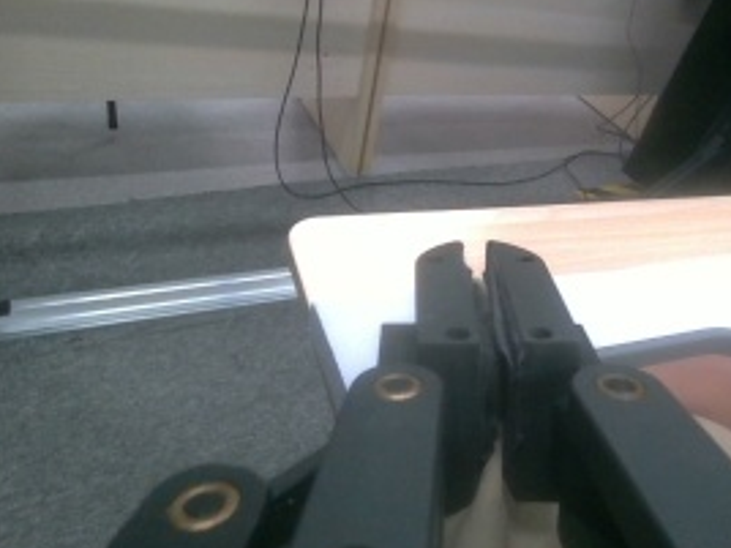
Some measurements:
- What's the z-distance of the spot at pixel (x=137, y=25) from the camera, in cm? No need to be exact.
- 116 cm
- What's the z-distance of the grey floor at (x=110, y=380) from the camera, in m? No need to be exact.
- 1.02 m
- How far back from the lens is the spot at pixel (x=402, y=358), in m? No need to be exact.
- 0.08 m
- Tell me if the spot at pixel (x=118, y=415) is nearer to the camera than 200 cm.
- Yes
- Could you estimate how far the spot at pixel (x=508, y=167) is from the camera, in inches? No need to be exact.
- 70 in
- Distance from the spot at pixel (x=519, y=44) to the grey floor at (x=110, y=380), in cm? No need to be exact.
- 126 cm
